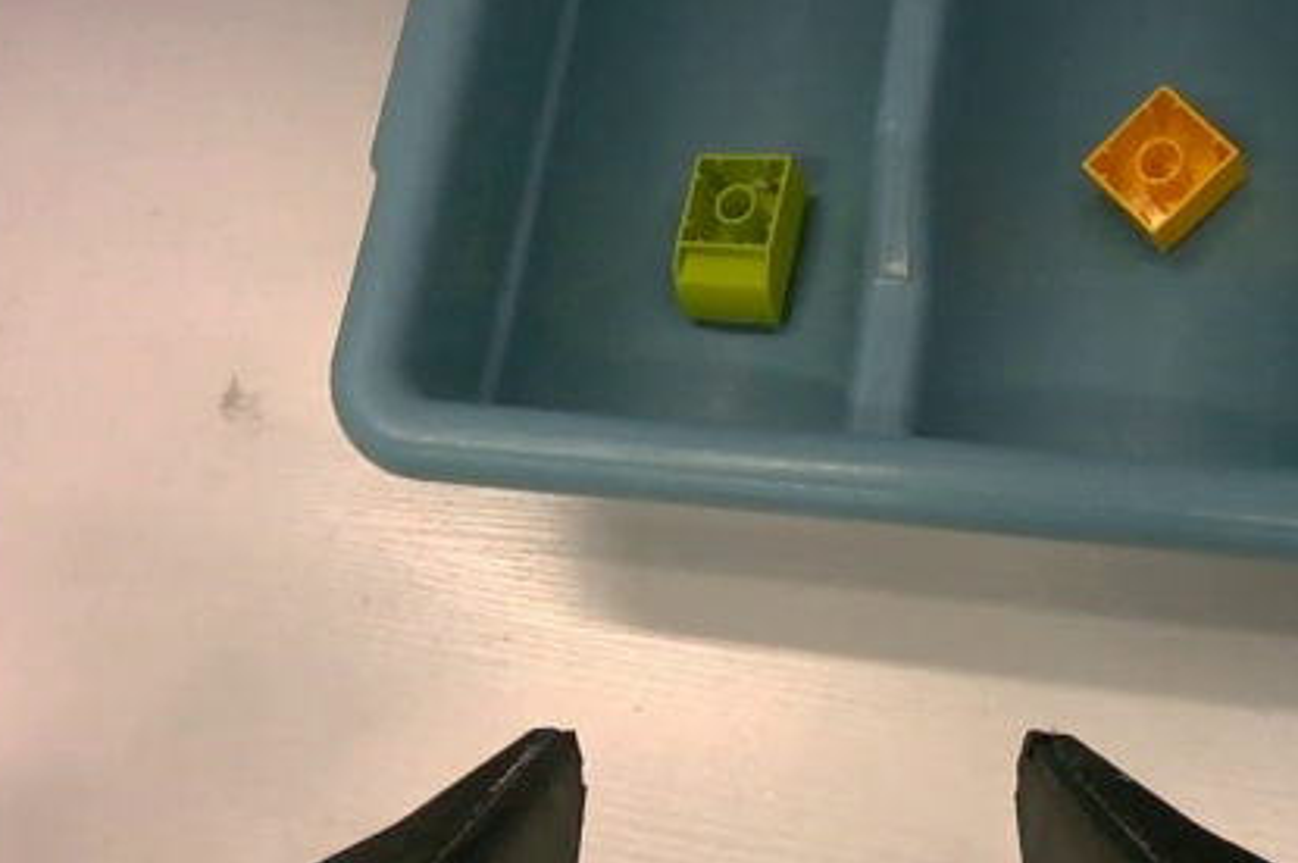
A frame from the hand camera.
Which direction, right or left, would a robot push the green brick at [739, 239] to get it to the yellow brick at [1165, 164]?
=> right
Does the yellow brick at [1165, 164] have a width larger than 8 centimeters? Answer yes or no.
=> no
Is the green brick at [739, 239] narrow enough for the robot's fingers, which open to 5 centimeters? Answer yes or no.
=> yes
